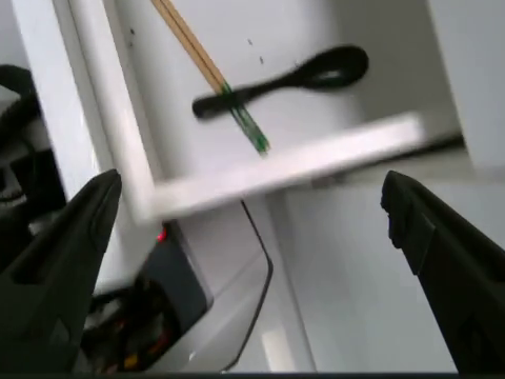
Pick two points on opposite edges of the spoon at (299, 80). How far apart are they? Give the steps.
True span: about 17.4 cm
Edge pixels: (195, 115), (367, 58)
Span in the image = sqrt((367 - 195)^2 + (115 - 58)^2) = 181 px
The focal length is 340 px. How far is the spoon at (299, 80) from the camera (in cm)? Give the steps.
Depth = focal length * true span / span in the image = 340 * 17.4 / 181 = 32.7 cm
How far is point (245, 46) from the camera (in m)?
0.34
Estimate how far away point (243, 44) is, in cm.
33.8
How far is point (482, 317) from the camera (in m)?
0.07
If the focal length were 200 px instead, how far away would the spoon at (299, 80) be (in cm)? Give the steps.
Depth = focal length * true span / span in the image = 200 * 17.4 / 181 = 19.2 cm
